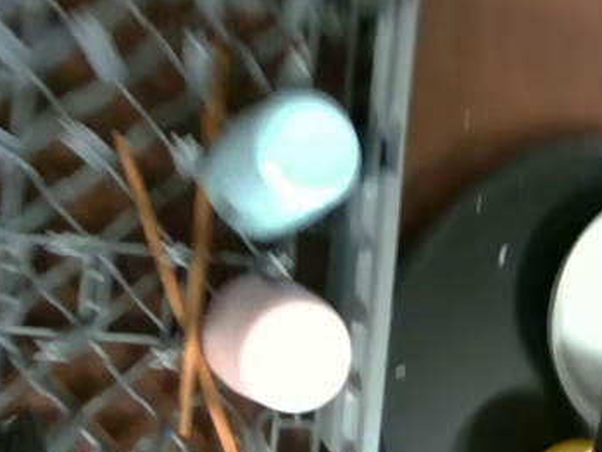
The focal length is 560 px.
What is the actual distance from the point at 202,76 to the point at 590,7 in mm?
313

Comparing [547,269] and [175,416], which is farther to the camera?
[547,269]

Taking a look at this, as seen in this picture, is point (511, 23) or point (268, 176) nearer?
point (268, 176)

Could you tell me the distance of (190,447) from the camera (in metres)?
0.353

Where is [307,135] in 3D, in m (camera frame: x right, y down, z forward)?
(0.004, -0.045, 0.279)

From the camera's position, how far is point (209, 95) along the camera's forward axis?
358mm

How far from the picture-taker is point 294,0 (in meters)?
0.362

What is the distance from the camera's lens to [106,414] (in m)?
0.350

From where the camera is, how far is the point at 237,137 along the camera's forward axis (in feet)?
0.961

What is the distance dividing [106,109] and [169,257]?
4.11 inches

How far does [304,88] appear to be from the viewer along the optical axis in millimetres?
379

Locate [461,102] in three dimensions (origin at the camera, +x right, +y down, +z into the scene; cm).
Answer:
(11.9, -9.1, 41.1)

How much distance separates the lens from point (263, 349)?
0.271 metres

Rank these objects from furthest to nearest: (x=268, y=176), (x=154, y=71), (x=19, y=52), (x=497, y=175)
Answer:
(x=497, y=175), (x=154, y=71), (x=19, y=52), (x=268, y=176)

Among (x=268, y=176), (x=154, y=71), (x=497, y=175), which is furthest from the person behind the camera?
(x=497, y=175)

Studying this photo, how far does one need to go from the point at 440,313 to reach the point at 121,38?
0.282 meters

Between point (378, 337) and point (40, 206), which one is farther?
point (40, 206)

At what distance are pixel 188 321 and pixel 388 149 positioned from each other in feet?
0.507

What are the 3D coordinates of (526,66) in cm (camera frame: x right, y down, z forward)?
(17.3, -12.2, 42.2)

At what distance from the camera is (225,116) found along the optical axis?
0.371m

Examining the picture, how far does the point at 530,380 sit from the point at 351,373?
16.9 centimetres

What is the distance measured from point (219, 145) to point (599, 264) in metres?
0.297

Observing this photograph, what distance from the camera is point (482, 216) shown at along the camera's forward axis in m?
0.404
